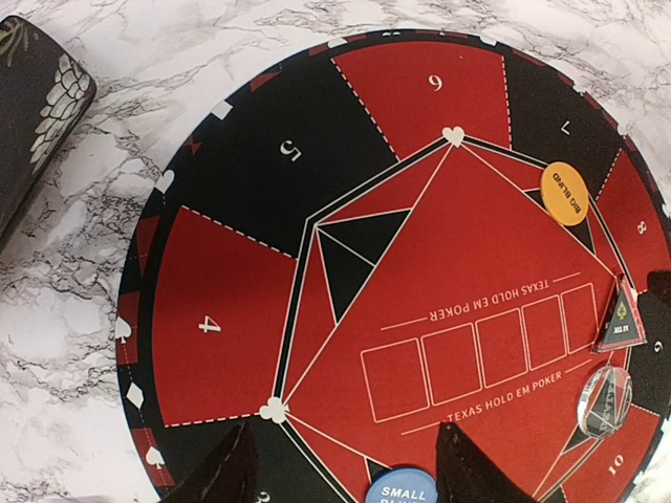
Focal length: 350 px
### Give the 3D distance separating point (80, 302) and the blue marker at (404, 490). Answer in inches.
9.5 inches

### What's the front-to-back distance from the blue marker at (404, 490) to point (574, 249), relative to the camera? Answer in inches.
1.4 inches

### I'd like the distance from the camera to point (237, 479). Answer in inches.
3.0 inches

